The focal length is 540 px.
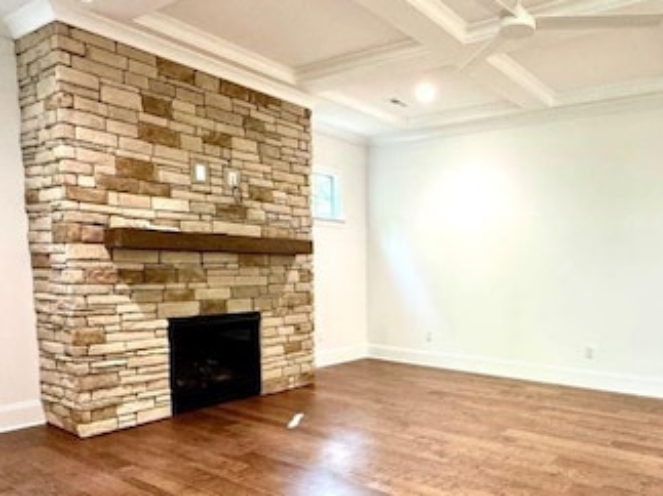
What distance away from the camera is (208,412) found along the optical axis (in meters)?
4.73

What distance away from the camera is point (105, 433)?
423 cm

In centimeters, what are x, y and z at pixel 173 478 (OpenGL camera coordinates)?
(-90, -138, -328)

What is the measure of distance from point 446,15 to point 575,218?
2561 mm

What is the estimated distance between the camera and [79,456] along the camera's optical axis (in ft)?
12.4

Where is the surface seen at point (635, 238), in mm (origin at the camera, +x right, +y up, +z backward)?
(2957, 101, -4838)

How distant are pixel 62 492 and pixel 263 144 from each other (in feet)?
11.0

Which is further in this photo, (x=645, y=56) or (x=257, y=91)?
(x=257, y=91)

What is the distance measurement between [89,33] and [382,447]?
11.4ft

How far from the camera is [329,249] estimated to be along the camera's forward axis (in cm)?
678

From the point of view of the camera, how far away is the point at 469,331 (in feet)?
20.1

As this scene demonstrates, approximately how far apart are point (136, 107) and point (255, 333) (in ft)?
6.81

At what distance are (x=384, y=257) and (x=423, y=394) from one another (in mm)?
2383

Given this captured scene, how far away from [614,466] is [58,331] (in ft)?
13.1

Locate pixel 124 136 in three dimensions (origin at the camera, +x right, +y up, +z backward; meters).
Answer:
(-1.42, 0.75, -4.51)

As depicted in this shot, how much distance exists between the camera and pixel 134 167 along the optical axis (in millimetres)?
4551

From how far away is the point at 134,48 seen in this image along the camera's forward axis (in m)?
4.61

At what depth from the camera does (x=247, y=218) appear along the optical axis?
528 cm

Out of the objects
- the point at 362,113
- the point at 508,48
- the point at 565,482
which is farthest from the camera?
the point at 362,113

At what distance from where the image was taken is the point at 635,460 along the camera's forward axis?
305 cm

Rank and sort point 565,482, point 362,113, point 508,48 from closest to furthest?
1. point 565,482
2. point 508,48
3. point 362,113

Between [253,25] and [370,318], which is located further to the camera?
[370,318]

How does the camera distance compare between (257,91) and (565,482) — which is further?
(257,91)
